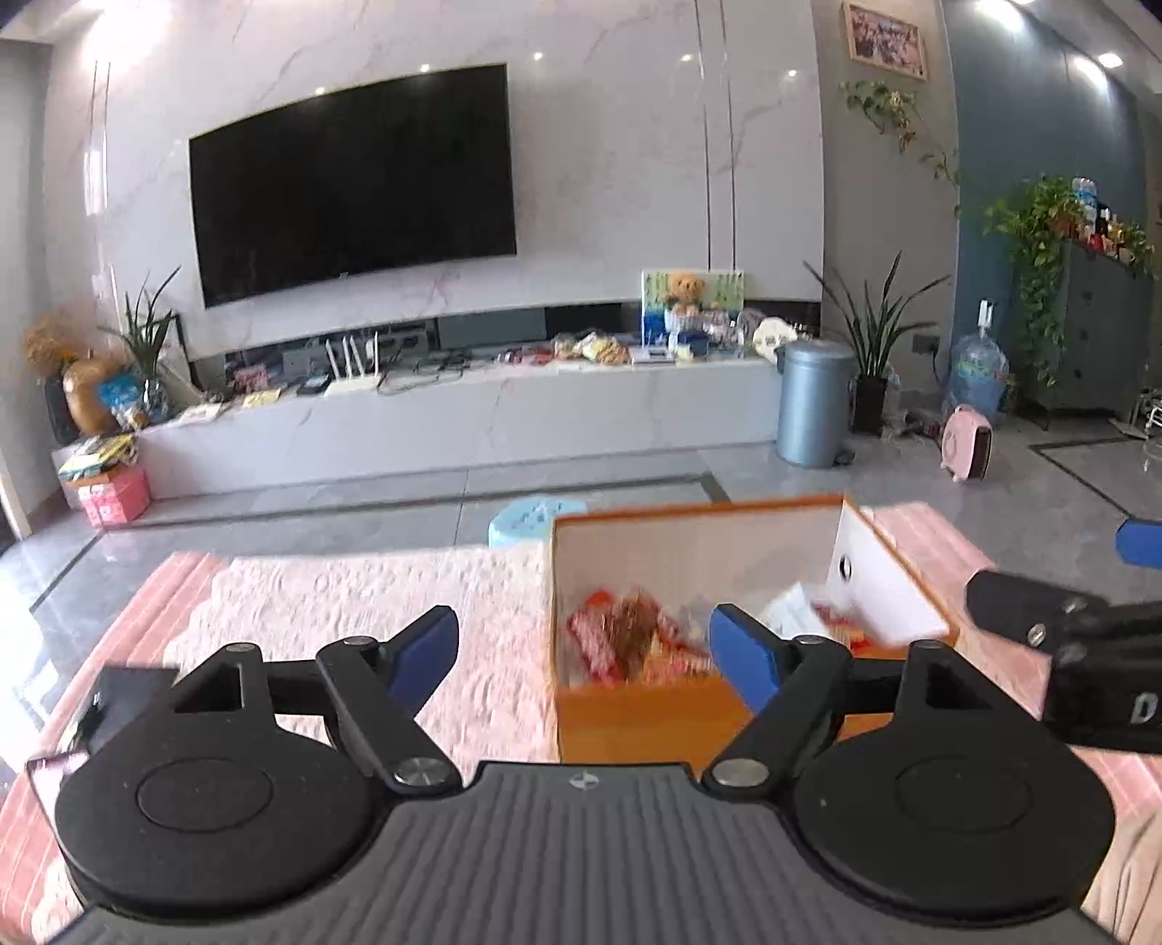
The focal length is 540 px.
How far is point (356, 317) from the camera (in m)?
1.782
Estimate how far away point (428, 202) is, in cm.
154.9
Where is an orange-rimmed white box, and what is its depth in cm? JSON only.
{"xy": [699, 559], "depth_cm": 51.3}
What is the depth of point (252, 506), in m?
1.653
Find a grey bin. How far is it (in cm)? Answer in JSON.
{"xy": [817, 372], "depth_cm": 157.6}
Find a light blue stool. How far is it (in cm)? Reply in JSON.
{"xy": [530, 516], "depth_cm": 122.7}
